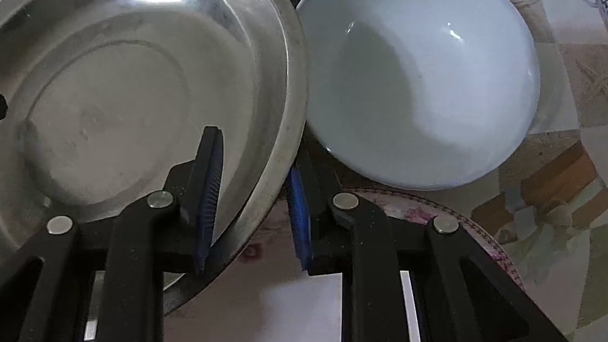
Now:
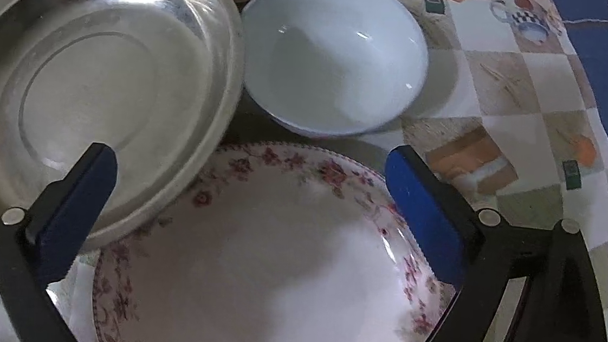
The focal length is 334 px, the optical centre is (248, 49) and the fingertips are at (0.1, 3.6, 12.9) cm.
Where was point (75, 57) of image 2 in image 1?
[90, 70]
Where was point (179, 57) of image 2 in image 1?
[216, 71]
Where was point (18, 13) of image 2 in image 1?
[26, 18]
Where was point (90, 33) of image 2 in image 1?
[108, 41]
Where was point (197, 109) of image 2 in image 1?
[241, 139]
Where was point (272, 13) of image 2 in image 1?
[335, 6]
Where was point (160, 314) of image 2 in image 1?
out of view
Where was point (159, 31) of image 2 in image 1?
[190, 37]
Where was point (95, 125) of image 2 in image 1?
[110, 156]
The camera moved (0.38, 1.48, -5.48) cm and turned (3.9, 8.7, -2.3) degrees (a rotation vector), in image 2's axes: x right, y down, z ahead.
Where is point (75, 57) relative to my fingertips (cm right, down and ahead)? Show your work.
Same point in image 1: (90, 70)
Lens distortion: too large to triangulate
Depth by eye: about 23.5 cm
Right of the camera: about -13.5 cm
Down from the camera: about 0.6 cm
Offset = (right, down, depth) - fingertips = (-13.5, 0.6, 23.5) - (0.1, 3.6, 12.9) = (-13.6, -3.0, 10.6) cm
Would the fingertips close on that exact spot? no
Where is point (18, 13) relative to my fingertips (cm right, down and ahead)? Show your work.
Same point in image 1: (26, 18)
Lens distortion: too large to triangulate
Depth by eye: about 23.8 cm
Right of the camera: about -19.9 cm
Down from the camera: about -3.2 cm
Offset = (right, down, depth) - fingertips = (-19.9, -3.2, 23.8) - (0.1, 3.6, 12.9) = (-20.0, -6.8, 10.9) cm
Would the fingertips close on that exact spot? no
